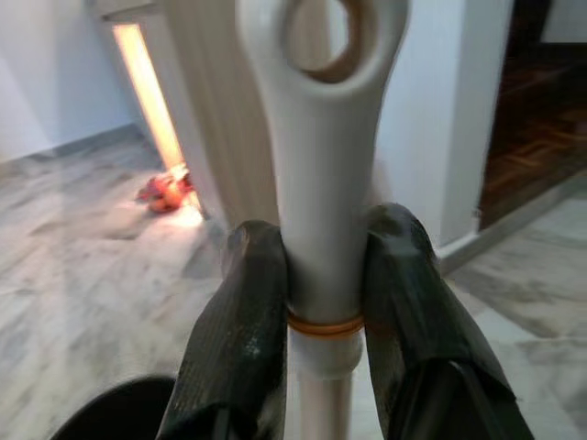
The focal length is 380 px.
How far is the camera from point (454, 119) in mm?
832

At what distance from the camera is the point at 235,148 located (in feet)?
3.454

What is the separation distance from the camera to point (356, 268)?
85 millimetres

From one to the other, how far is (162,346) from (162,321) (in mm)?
99

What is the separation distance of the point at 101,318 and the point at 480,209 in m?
1.160

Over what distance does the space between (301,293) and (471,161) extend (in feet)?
3.057

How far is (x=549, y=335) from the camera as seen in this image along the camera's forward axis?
0.874 metres

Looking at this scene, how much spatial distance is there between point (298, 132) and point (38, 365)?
1269 mm

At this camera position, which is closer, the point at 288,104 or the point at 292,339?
the point at 288,104

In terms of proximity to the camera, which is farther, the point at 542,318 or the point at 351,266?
the point at 542,318

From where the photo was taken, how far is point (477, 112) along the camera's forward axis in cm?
84.1

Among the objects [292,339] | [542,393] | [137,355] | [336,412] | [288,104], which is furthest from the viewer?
[137,355]

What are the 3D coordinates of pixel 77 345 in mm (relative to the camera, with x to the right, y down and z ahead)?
(-626, 368, 1072)

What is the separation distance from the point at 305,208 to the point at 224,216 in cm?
109.7

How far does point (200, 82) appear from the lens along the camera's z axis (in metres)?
0.929

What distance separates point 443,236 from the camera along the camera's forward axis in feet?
3.281

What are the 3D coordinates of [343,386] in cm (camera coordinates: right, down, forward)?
(1.5, 5.4, 11.8)

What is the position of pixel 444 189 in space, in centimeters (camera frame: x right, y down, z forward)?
(36.6, -6.8, 91.8)

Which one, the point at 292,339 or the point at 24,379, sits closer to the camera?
the point at 292,339

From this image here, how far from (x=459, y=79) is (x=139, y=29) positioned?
972mm

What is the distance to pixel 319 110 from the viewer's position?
0.063 meters

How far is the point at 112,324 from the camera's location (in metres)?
1.118

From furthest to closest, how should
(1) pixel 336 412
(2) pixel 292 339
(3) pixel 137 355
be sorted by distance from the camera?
(3) pixel 137 355 → (1) pixel 336 412 → (2) pixel 292 339
